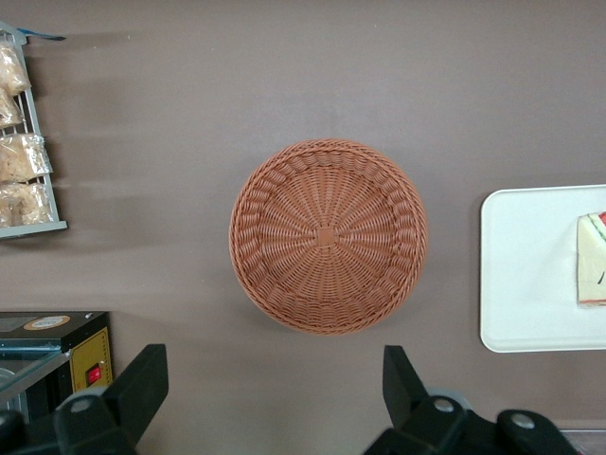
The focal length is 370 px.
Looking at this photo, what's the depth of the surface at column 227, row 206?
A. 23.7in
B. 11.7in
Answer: A
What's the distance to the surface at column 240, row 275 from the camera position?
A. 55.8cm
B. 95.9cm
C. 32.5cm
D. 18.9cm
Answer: A
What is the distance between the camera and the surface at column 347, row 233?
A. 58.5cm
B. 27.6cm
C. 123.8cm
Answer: A
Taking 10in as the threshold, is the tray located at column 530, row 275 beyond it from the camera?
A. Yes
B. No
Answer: A
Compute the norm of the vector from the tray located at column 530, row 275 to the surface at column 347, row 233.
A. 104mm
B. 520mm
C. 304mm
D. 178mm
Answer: C
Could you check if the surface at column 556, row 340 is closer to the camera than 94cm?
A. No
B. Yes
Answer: B
